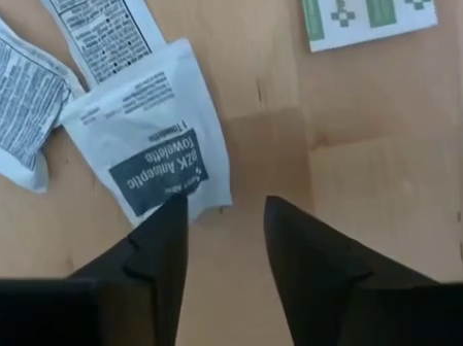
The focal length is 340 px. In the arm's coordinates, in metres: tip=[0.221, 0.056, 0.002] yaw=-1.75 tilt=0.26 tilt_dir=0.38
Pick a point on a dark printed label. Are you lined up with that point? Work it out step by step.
Dark printed label: pixel (159, 173)
Spot straight below the gripper: (231, 216)
Offset right in the picture ≈ -0.025 m
Offset up in the picture ≈ 0.014 m
Picture right, in the arm's axes = (cos(yaw), sin(yaw)) = (cos(-1.75), sin(-1.75)) = (-0.178, -0.984)
Picture up, in the arm's axes = (-sin(yaw), cos(yaw)) = (0.984, -0.178)
Move = offset right × picture right + offset up × picture up = -0.025 × (-0.178, -0.984) + 0.014 × (0.984, -0.178) = (0.018, 0.022) m
Target = tip + move = (0.221, 0.056) + (0.018, 0.022) = (0.239, 0.078) m
Length of the move = √(0.018² + 0.022²) = 0.028 m
Lined up (within 0.02 m)? 0.028 ≥ 0.02, so no
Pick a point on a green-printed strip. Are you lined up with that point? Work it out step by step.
Green-printed strip: pixel (366, 5)
Spot straight below the gripper: (231, 216)
Offset right in the picture ≈ 0.037 m
Offset up in the picture ≈ 0.064 m
Picture right, in the arm's axes = (cos(yaw), sin(yaw)) = (cos(-1.75), sin(-1.75)) = (-0.178, -0.984)
Picture up, in the arm's axes = (-sin(yaw), cos(yaw)) = (0.984, -0.178)
Move = offset right × picture right + offset up × picture up = 0.037 × (-0.178, -0.984) + 0.064 × (0.984, -0.178) = (0.056, -0.048) m
Target = tip + move = (0.221, 0.056) + (0.056, -0.048) = (0.277, 0.008) m
Length of the move = √(0.056² + (-0.048)²) = 0.074 m
Lined up (within 0.02 m)? 0.074 ≥ 0.02, so no
